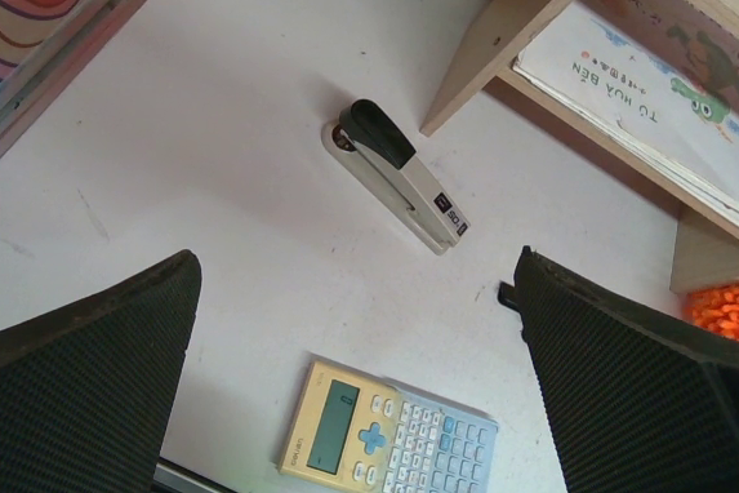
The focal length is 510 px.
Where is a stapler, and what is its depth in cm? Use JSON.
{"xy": [364, 140], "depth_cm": 40.8}
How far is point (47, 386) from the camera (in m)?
0.077
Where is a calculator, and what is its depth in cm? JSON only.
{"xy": [383, 443], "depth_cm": 36.4}
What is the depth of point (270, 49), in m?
0.460
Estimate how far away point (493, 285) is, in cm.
46.1
